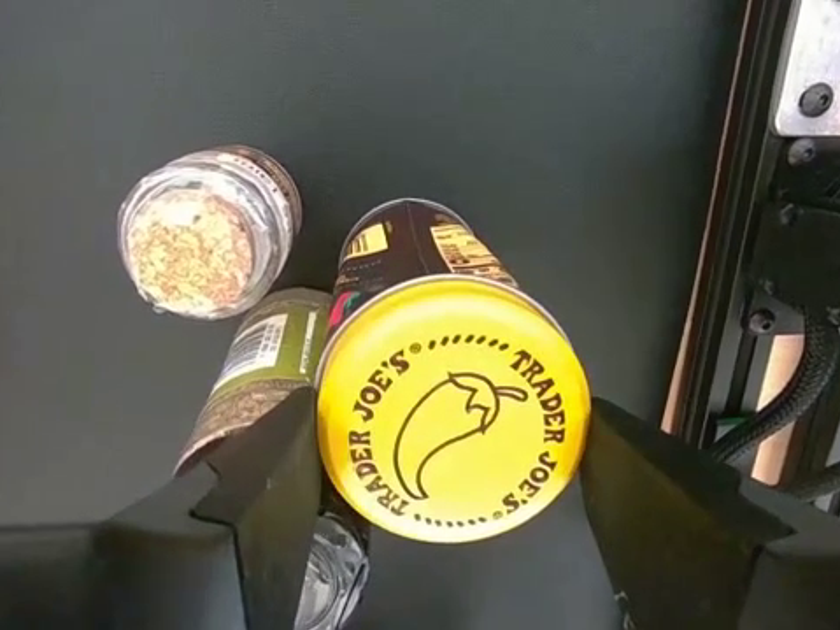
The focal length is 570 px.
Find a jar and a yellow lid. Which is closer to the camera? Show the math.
Jar: pixel (211, 213), depth ≈ 13.3 cm
Yellow lid: pixel (456, 393), depth ≈ 9.7 cm
Compare the depths: 9.7 < 13.3
Closer: yellow lid
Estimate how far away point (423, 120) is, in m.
0.183
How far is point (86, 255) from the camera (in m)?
0.192
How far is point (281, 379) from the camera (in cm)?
14.0
